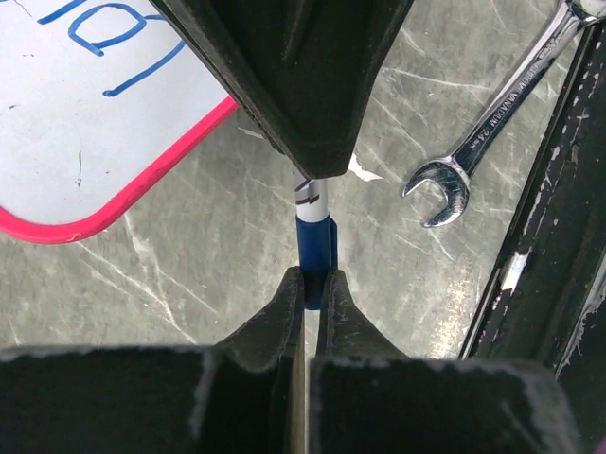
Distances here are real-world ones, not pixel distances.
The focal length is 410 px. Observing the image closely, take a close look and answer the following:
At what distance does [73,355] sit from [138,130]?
0.151m

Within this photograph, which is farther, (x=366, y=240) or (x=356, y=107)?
(x=366, y=240)

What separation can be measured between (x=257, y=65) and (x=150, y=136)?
107 mm

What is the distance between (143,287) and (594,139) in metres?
0.360

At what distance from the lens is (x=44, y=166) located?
0.158m

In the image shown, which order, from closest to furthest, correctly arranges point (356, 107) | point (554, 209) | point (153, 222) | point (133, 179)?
1. point (356, 107)
2. point (133, 179)
3. point (554, 209)
4. point (153, 222)

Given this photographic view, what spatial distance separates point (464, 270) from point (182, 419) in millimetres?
296

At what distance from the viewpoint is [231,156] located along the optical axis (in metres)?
0.319

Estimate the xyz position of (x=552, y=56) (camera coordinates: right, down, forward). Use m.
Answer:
(0.181, -0.124, 0.280)

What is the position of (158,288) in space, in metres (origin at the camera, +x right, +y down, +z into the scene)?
(-0.113, 0.049, 0.332)

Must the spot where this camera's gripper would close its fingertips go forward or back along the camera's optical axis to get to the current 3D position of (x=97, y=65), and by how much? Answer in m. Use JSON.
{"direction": "forward", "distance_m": 0.030}

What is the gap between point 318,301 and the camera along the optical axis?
0.126 m

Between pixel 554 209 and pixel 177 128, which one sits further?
pixel 554 209

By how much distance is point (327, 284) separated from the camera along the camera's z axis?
0.125m

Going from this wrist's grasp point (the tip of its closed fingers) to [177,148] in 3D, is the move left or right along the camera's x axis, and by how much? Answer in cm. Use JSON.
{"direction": "left", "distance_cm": 5.8}

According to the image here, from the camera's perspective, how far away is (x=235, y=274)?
0.323 meters

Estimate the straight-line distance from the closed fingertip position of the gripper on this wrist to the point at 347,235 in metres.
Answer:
0.164

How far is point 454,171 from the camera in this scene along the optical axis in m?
0.291

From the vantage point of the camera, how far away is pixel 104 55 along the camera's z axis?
0.595ft

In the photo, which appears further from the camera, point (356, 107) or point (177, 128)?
point (177, 128)

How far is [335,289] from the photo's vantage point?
11.8 cm

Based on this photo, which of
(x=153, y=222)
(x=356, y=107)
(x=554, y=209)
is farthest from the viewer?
(x=153, y=222)

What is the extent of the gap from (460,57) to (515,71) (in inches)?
1.61

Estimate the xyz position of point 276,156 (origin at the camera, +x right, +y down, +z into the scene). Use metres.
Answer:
(-0.020, -0.054, 0.314)

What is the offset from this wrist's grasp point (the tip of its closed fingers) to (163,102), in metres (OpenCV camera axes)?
(-0.066, -0.071, 0.030)

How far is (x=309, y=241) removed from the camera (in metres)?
0.134

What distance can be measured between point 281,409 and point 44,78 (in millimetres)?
170
